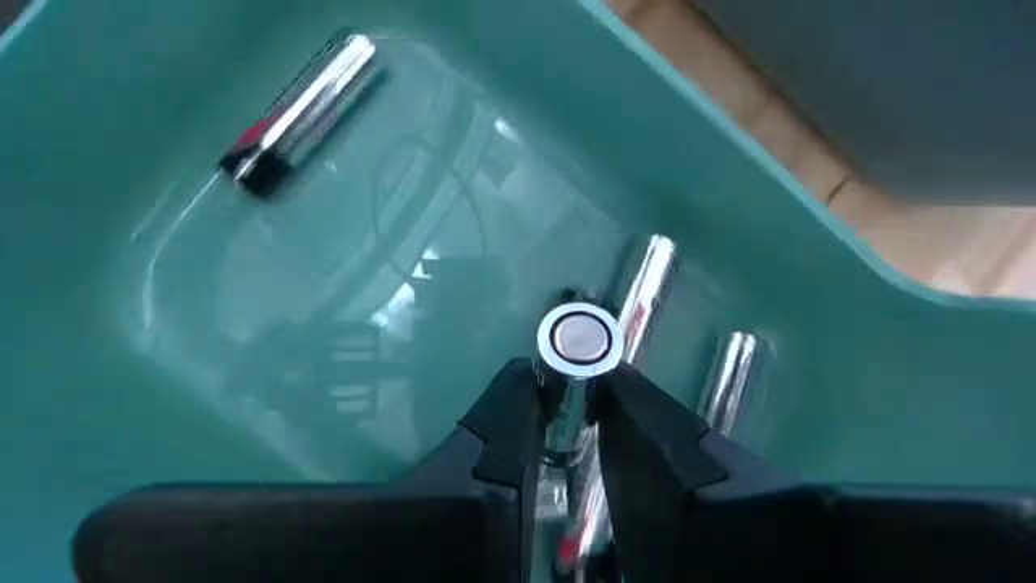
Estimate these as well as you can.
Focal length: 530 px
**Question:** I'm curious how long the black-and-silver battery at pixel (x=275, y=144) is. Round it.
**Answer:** 0.05 m

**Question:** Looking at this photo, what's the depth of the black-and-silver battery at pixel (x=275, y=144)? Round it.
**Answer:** 0.13 m

